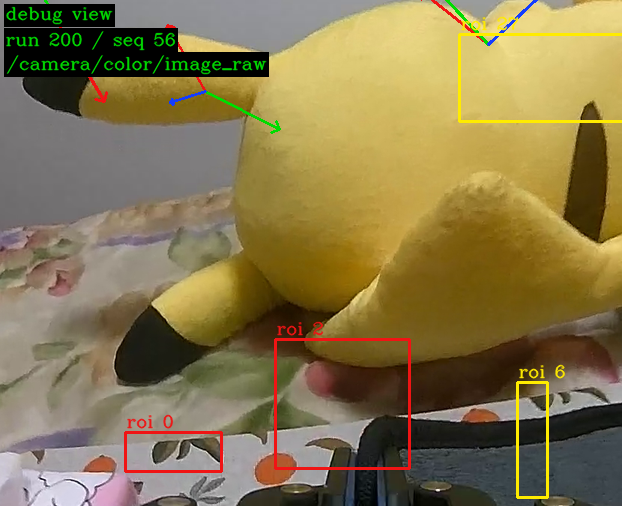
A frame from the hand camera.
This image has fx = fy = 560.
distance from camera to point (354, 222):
30.5 cm
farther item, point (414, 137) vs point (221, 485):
point (414, 137)
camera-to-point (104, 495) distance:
18.4 cm
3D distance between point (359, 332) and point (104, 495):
16.5 cm
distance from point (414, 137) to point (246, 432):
19.4 cm
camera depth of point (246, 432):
31.3 cm
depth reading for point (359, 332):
30.3 cm
